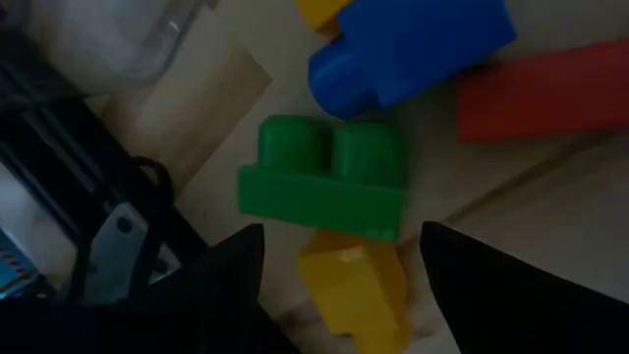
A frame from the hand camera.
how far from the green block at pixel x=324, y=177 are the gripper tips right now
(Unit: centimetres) About 2.4 cm.
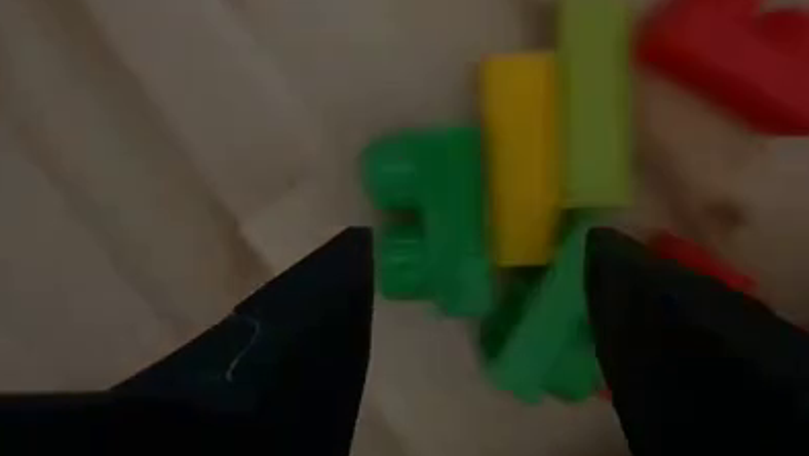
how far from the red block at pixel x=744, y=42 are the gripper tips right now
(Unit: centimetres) About 14.6 cm.
